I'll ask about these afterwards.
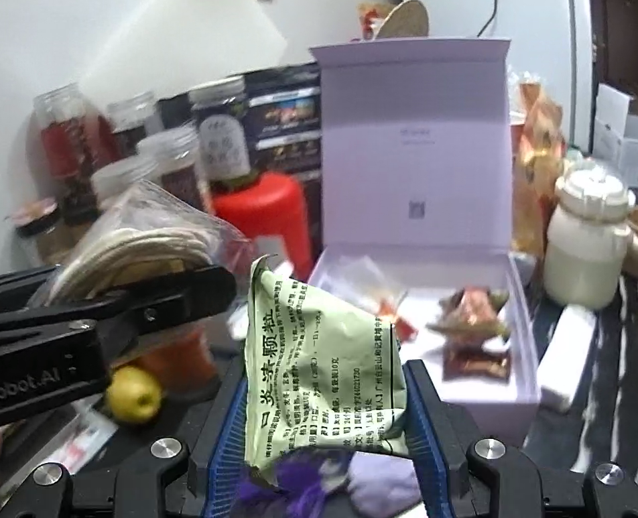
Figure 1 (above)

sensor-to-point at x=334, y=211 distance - 0.49 meters
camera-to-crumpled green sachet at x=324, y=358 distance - 0.11 meters
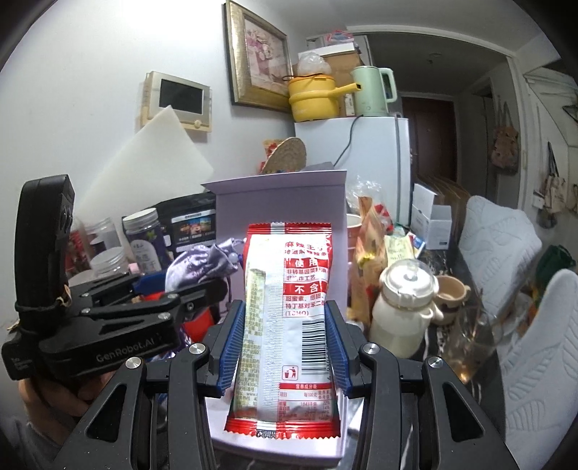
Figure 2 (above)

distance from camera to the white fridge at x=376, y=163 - 0.83 meters
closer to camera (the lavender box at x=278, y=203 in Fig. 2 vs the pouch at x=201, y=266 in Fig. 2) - the pouch
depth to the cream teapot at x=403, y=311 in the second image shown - 0.26 meters
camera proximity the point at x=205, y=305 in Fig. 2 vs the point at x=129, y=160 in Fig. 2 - the point at x=205, y=305 in Fig. 2
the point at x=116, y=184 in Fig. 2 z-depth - 0.36 meters
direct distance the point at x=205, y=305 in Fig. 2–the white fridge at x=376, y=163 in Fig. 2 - 0.90 meters
